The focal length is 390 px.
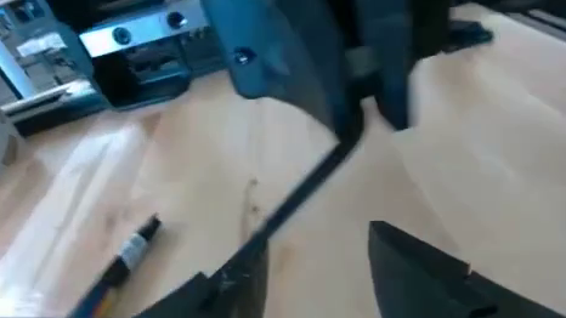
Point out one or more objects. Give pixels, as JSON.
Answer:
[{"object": "long black zip tie", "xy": [287, 203]}]

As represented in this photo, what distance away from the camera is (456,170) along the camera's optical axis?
0.645ft

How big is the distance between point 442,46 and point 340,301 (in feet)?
0.335

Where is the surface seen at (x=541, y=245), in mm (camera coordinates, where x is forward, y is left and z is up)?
(148, -100, -34)

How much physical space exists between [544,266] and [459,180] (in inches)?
2.31

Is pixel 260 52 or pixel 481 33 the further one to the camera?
pixel 481 33

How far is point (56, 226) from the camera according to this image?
274mm

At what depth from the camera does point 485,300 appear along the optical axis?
0.062 m

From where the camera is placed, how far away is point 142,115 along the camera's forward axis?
40.2cm

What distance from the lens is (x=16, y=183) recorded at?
14.13 inches

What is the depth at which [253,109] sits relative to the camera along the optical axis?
1.088ft

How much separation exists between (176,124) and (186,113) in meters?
0.020

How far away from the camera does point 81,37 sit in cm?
13.4

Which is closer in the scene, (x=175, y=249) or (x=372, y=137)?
(x=175, y=249)

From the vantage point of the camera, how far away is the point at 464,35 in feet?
1.015

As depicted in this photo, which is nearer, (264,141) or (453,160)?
(453,160)

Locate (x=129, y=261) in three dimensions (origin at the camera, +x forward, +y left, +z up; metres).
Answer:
(0.213, 0.083, -0.056)

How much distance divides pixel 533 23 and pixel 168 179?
304 millimetres
